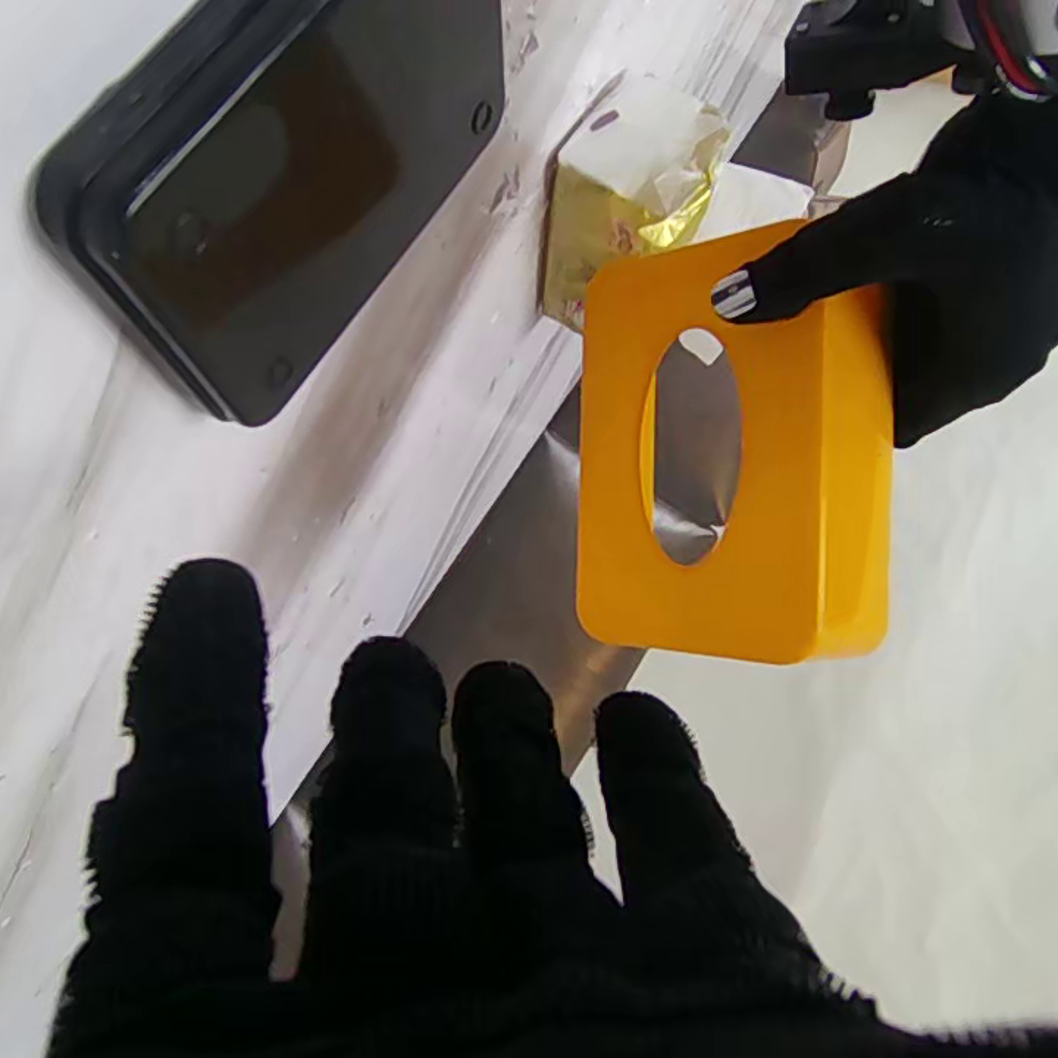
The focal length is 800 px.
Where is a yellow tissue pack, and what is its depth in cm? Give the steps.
Pixel: (641, 156)
Edges: (565, 324), (676, 90)
Apparent span = sqrt((676 - 565)**2 + (324 - 90)**2) = 259 px
True span ~ 15.0 cm
Depth = focal length * true span / apparent span = 800 * 15.0 / 259 = 46.3 cm
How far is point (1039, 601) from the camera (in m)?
0.726
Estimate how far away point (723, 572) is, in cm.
32.3
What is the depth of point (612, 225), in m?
0.439
